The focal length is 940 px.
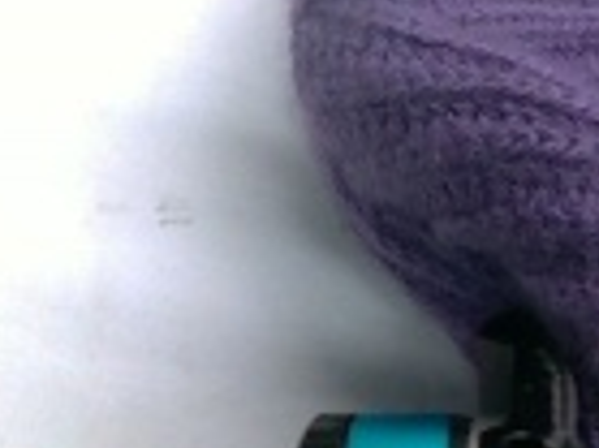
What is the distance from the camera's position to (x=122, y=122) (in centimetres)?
12.8

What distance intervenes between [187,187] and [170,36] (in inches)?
0.86

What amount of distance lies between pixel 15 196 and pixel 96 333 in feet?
0.07

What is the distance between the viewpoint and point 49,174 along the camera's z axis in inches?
4.89

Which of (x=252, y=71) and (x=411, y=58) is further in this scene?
(x=252, y=71)

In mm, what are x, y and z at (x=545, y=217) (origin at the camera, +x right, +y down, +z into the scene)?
(22, -1, 81)

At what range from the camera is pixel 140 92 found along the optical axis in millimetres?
129

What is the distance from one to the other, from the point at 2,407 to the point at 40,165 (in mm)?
30

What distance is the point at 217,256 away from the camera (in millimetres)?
120

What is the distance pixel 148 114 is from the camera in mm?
128

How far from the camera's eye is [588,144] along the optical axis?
8.2cm

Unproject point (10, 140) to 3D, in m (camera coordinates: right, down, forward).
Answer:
(-0.033, -0.009, 0.126)

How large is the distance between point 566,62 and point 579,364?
0.102ft

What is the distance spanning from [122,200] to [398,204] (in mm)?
44

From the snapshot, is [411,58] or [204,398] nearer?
[411,58]

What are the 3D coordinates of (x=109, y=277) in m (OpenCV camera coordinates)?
(-0.021, 0.007, 0.119)

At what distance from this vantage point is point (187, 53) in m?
0.13

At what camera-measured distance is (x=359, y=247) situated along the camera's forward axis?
10.7 cm

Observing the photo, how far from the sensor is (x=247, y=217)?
12.2 cm
